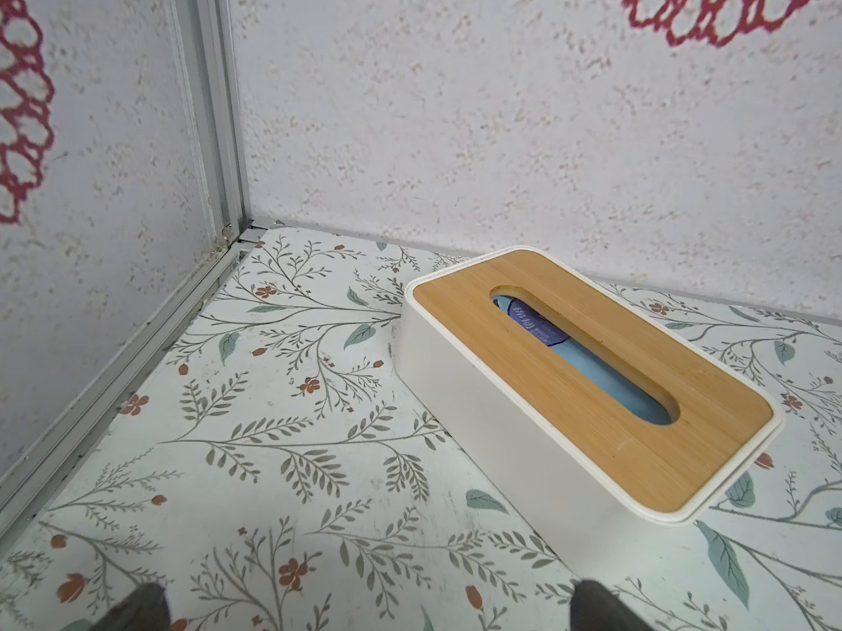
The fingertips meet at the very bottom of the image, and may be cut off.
Query: so is the white tissue box near [585, 390] left of the tool tip or what
Result: no
Query: The white tissue box near [585, 390] — how far ahead of the fingertips along the approach axis?
Result: 11.0 centimetres
